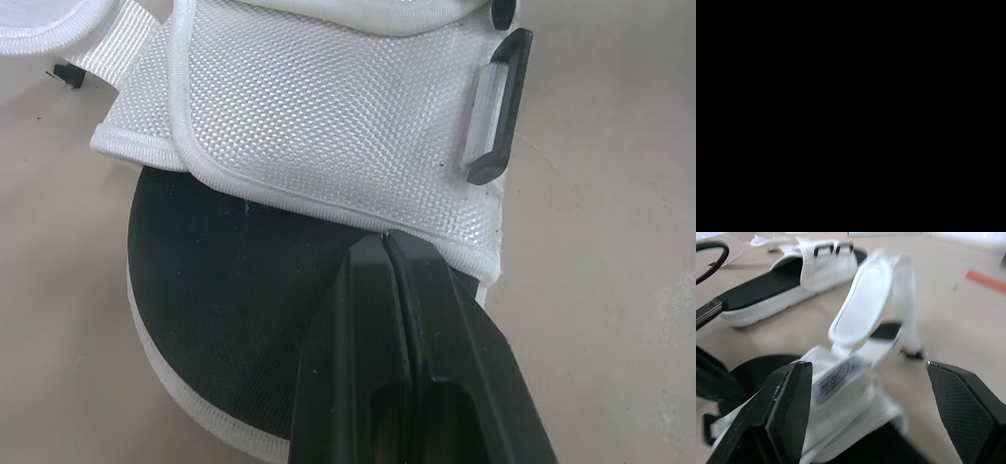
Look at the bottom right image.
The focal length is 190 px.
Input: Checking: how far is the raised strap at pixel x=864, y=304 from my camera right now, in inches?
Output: 6.6 in.
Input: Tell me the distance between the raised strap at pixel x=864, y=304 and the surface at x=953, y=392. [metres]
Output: 0.111 m.
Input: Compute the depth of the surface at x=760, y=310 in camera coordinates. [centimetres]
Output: 24.4 cm.
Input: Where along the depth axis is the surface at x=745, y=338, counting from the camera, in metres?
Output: 0.242 m.
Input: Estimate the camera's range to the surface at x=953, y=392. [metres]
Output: 0.076 m.
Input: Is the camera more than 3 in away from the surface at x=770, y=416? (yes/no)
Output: No.
